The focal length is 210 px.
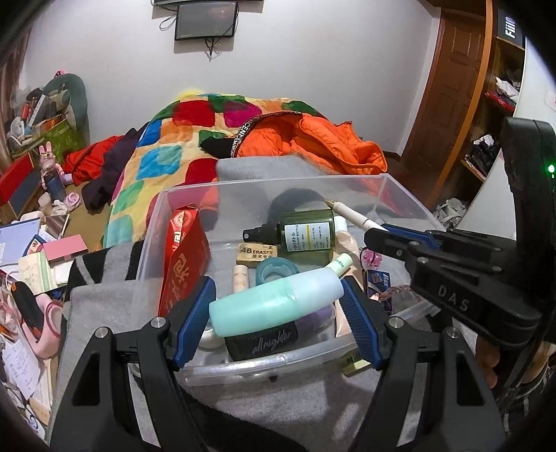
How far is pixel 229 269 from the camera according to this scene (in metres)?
0.208

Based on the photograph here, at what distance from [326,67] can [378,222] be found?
5.531ft

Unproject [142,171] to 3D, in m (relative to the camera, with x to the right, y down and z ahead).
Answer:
(-0.361, -0.142, 0.472)

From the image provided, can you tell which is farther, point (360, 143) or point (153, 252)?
point (360, 143)

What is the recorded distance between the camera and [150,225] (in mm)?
141

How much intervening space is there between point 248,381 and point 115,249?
20.6 centimetres

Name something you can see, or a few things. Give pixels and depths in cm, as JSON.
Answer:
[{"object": "red box", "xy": [184, 257], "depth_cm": 15.7}, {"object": "eraser", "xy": [259, 251], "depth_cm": 21.0}, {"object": "bin", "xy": [398, 188], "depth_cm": 21.9}, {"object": "green spray bottle", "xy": [306, 233], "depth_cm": 19.6}, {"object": "teal tape roll", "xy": [275, 272], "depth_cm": 18.9}, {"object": "black tube", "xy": [260, 339], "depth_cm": 12.5}]

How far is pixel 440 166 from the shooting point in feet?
5.146

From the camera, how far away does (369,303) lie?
0.086 meters

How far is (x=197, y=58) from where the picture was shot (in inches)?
42.29

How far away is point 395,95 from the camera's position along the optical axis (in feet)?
5.335

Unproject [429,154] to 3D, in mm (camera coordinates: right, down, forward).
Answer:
(1537, -716, 1687)

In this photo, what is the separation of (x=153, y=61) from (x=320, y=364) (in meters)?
1.747

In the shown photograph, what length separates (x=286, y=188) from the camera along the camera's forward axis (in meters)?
0.208

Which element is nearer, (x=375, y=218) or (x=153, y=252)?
(x=153, y=252)

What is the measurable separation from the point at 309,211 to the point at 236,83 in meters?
1.545

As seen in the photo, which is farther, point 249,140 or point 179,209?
point 249,140

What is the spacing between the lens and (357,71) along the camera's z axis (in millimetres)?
1404
